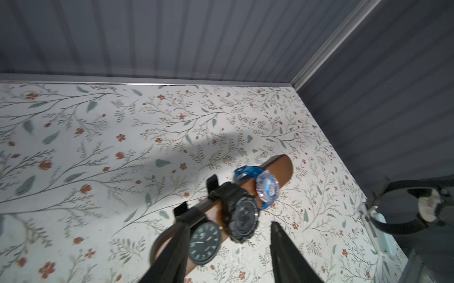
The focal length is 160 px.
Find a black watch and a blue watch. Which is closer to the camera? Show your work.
Black watch: pixel (240, 207), depth ≈ 18.6 cm
Blue watch: pixel (267, 186), depth ≈ 22.1 cm
Compare the depths: 18.6 < 22.1
Closer to the camera: black watch
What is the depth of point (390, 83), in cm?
53.2
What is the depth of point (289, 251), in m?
0.07
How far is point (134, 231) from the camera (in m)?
0.27
